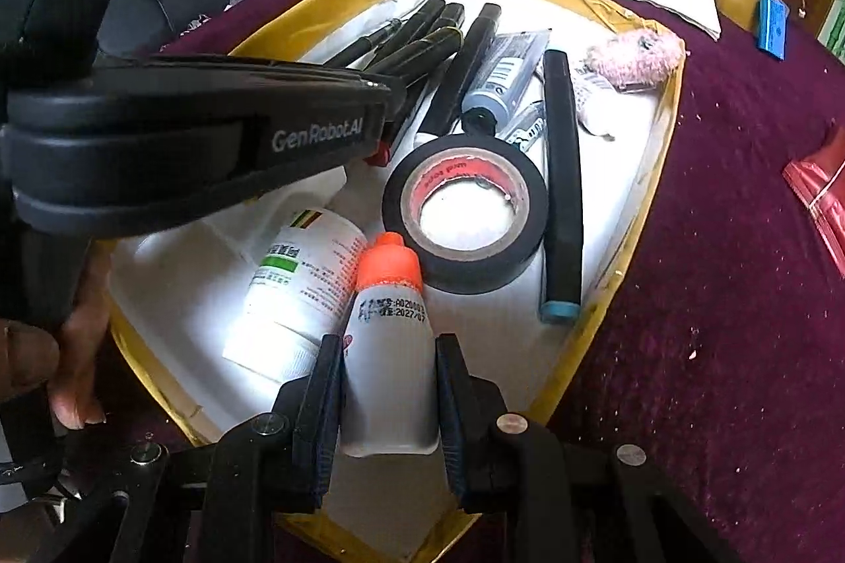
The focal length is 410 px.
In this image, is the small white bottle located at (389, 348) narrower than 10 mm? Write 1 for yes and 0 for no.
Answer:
0
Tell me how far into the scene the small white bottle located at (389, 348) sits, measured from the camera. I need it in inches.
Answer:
4.2 in
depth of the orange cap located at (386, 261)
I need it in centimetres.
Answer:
13.0 cm
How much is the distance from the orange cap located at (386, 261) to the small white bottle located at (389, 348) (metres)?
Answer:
0.033 m
